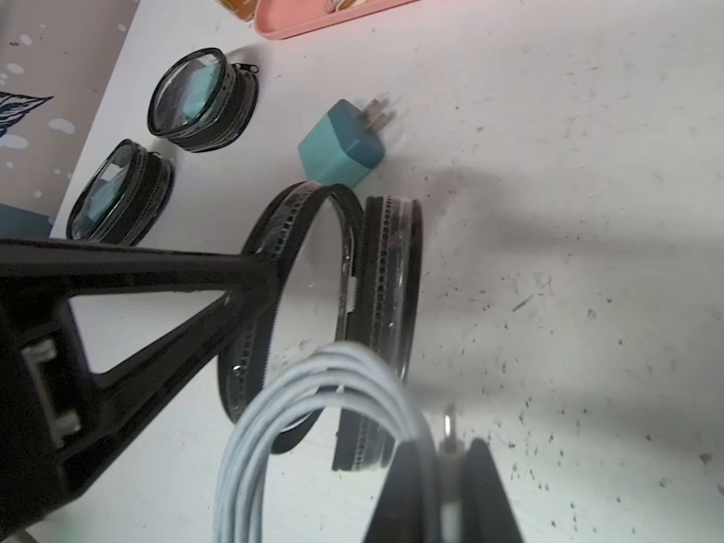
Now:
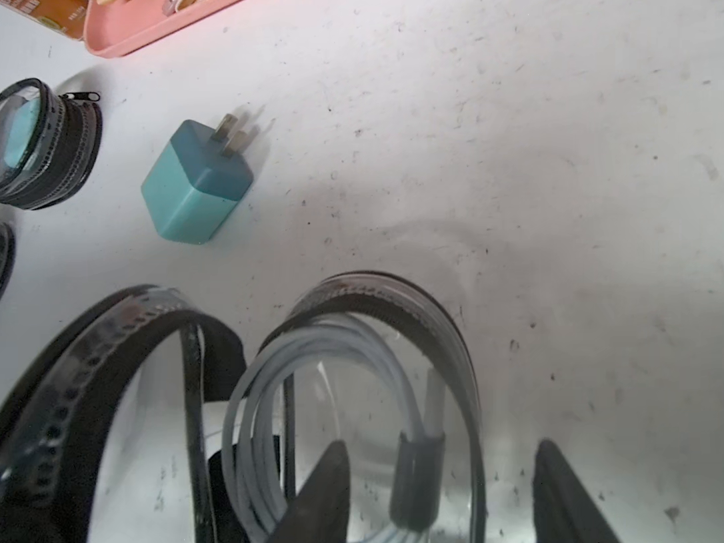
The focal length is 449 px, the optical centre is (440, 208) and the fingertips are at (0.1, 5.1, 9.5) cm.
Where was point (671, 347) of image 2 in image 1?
[723, 333]
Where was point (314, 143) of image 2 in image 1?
[440, 132]
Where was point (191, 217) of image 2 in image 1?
[337, 175]
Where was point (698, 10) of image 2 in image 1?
out of view
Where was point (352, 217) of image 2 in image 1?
[466, 196]
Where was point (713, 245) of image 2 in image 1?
out of view
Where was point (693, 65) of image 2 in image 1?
out of view
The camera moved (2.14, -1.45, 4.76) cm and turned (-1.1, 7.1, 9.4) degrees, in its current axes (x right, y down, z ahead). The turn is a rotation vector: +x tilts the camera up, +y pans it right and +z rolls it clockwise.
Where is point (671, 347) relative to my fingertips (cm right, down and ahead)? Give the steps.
In image 1: (723, 333)
Lens distortion: small
Without the rotation = (723, 333) rotated by (1.1, -7.1, -9.4) degrees = (664, 276)
Shift in y = 276 - 347 = -71 px
Pixels from centre = 276 - 208 = 68 px
Depth = (focal length * move down - pixels from centre * move ahead) / shift = (449 * (-1.45) - 68 * 4.76) / (-71) = (-651.05 - 323.68) / (-71) = -974.73 / (-71) = 13.7 cm
Right of the camera ~ 7.1 cm
Down from the camera ~ 3.9 cm
From the fingertips = (right, down, depth) - fingertips = (7.1, 3.9, 13.7) - (0.1, 5.1, 9.5) = (7.0, -1.2, 4.2) cm
Between the fingers? no
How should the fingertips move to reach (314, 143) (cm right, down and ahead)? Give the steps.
In image 1: (440, 132)
Lens distortion: small
Without the rotation = (440, 132) rotated by (1.1, -7.1, -9.4) degrees = (371, 128)
Shift in x = 371 - 314 = 57 px
Pixels from centre = 371 - 440 = -69 px
Depth = (focal length * move right - pixels from centre * move ahead) / shift = (449 * 2.14 - (-69) * 4.76) / 57 = (960.86 - (-328.44)) / 57 = 1289.3 / 57 = 22.6 cm
Right of the camera ~ -6.3 cm
Down from the camera ~ -3.1 cm
From the fingertips = (right, down, depth) - fingertips = (-6.3, -3.1, 22.6) - (0.1, 5.1, 9.5) = (-6.4, -8.2, 13.1) cm
Between the fingers? no
